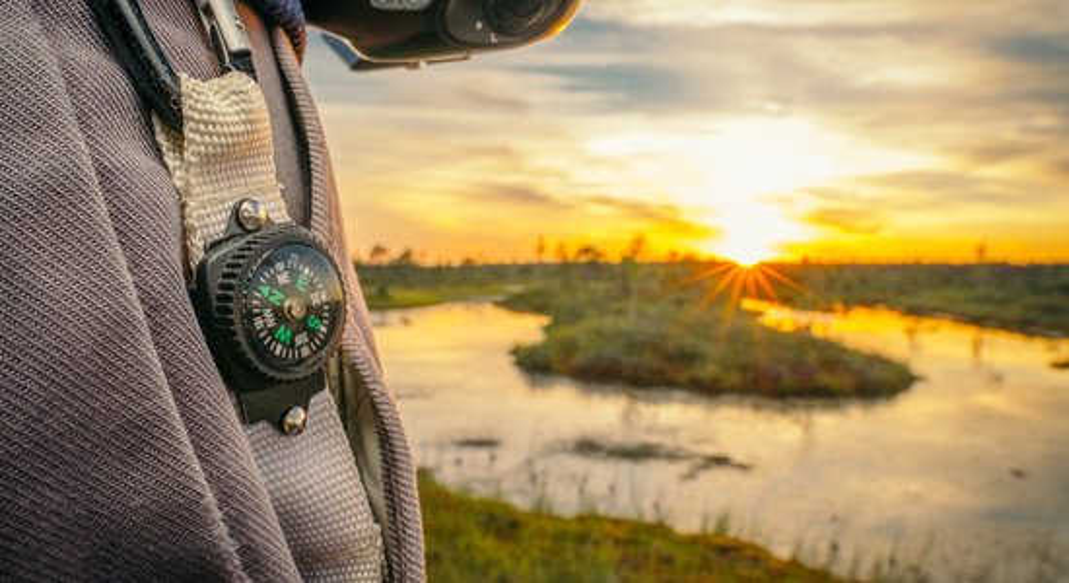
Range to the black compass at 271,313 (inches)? Approx. 10.9 in
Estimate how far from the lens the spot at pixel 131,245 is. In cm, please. Approx. 25.8 cm
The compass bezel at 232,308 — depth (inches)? Approx. 10.6 in
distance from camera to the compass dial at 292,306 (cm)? Approx. 28.2 cm
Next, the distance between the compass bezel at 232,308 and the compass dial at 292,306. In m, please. Approx. 0.016 m
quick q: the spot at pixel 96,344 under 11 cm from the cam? No
